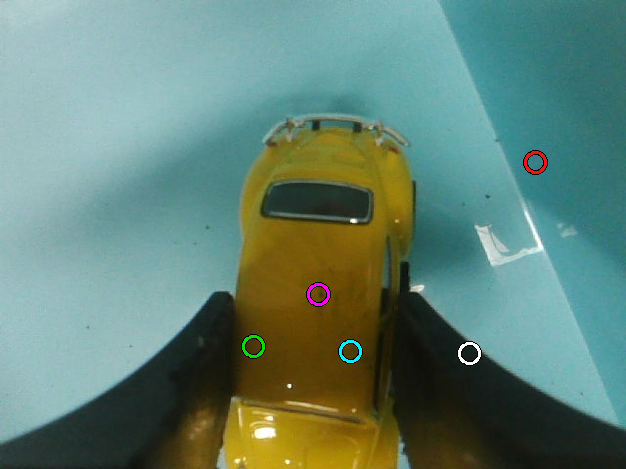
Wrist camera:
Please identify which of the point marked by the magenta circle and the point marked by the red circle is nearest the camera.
The point marked by the magenta circle
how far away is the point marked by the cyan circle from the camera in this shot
9.9 centimeters
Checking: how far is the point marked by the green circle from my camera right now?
10.0 centimeters
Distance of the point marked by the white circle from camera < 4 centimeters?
No
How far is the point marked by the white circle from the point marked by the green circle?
4.3 centimeters
